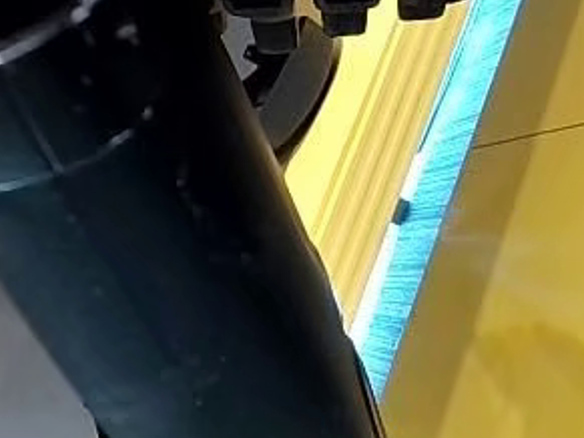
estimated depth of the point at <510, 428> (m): 0.579
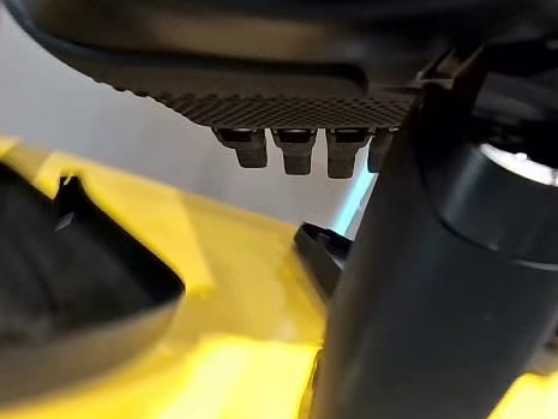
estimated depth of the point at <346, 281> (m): 0.072
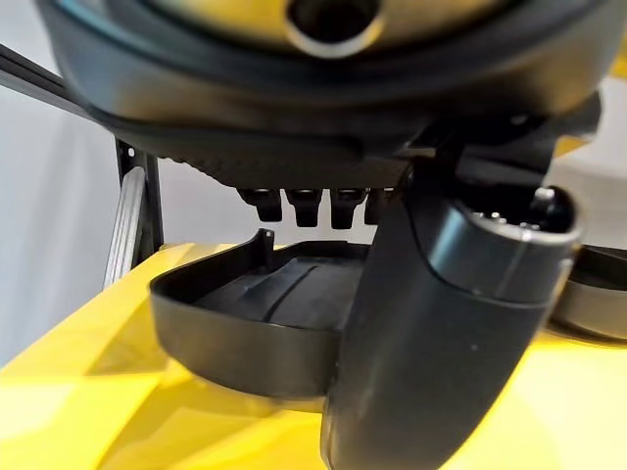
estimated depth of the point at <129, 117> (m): 0.055
